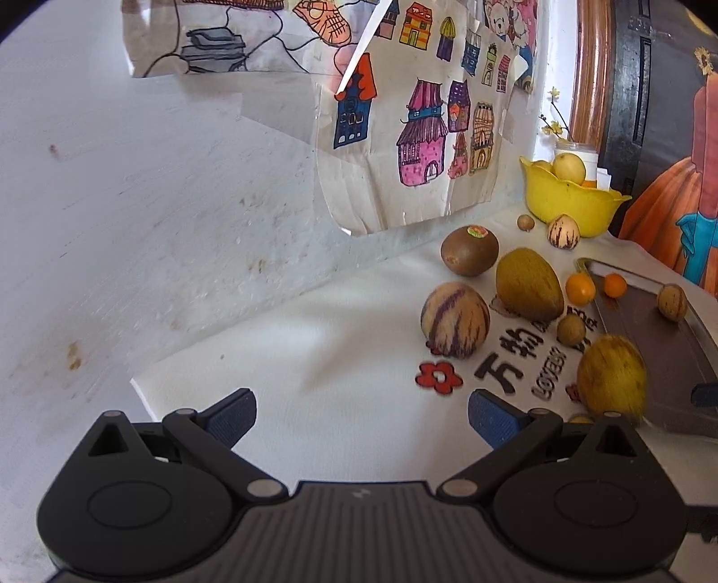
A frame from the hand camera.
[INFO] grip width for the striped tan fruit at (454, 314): 4.9 cm
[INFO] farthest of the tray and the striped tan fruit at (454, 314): the tray
